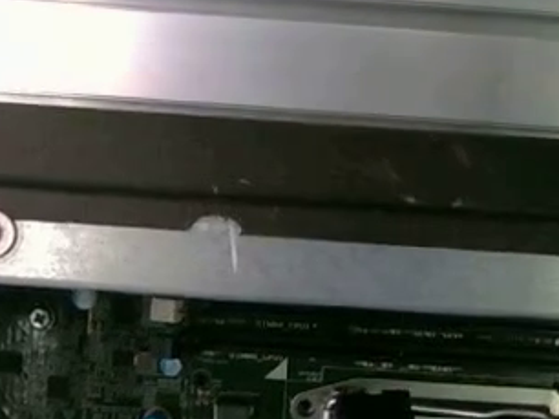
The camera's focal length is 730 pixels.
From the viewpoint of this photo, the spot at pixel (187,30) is 25 cm away.
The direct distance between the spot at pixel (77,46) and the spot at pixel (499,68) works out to 15 cm.
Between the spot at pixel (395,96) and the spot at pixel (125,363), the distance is 12 cm.
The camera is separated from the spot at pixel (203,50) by 25 cm.
